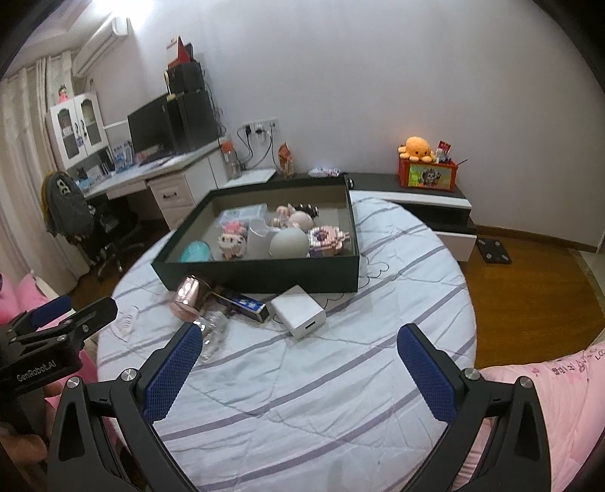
- Pick the farther one: pixel (326, 153) or pixel (257, 369).
- Pixel (326, 153).
- Pick the farther one: pixel (295, 329) or pixel (246, 105).
- Pixel (246, 105).
- Pick the farther one: pixel (416, 271) or pixel (405, 113).
- Pixel (405, 113).
- Depth estimate for pixel (490, 182), please.
- Approximately 1114 millimeters.
- How much distance lies between pixel (295, 329) and pixel (405, 113), point to point?
- Approximately 1385 millimeters.
